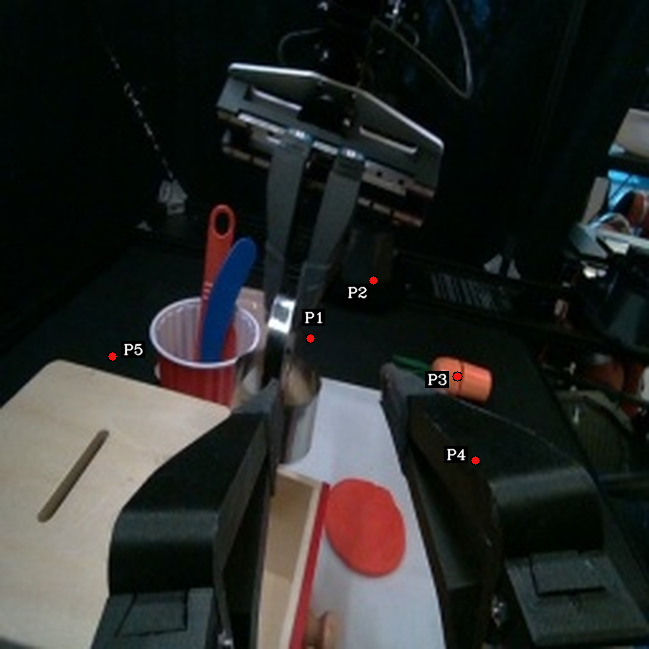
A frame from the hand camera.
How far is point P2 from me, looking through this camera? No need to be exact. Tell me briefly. Maybe 696 mm.
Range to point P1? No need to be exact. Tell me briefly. 588 mm.
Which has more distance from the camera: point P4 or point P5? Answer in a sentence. My answer is point P5.
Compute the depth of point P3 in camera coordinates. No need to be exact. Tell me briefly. Looks like 521 mm.
